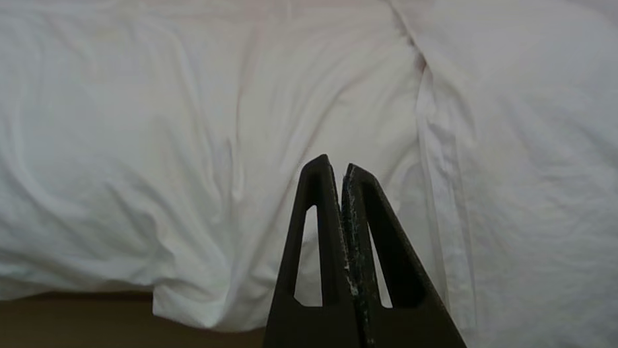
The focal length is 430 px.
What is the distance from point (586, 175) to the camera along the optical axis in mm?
490

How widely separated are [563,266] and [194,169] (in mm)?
445

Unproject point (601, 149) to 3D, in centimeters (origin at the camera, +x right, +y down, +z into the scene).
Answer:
(34.0, -2.8, 49.7)

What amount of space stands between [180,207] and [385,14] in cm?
51.3

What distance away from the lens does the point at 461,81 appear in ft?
1.72

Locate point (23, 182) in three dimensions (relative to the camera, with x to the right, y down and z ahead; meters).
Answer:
(-0.342, 0.011, 0.511)

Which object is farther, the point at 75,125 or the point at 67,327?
the point at 67,327

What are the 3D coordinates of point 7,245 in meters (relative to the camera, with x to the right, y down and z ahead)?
(-0.371, 0.089, 0.521)

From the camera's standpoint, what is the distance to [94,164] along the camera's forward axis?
0.51 metres

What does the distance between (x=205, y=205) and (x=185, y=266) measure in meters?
0.08

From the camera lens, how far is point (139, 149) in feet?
1.71

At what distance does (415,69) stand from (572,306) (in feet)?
1.16

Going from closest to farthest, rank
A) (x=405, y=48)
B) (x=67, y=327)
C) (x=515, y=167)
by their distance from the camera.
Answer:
(x=515, y=167) → (x=405, y=48) → (x=67, y=327)

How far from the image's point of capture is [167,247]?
20.12 inches

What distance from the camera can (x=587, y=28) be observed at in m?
0.57

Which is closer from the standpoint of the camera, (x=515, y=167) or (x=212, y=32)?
(x=515, y=167)

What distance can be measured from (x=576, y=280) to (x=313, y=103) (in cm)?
37.5

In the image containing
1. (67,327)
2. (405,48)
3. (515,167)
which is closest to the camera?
(515,167)

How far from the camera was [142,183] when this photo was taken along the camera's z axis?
20.08 inches

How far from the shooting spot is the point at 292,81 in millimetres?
585

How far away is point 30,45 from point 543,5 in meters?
0.75

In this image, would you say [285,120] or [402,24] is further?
[402,24]

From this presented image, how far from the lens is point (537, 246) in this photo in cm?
47.9
